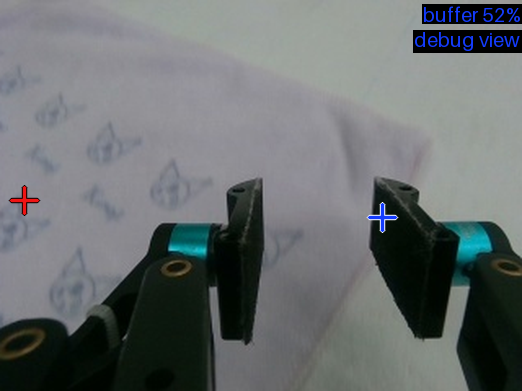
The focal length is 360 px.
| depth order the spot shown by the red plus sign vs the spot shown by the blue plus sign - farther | the spot shown by the red plus sign |
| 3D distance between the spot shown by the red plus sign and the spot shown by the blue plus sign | 17.9 centimetres |
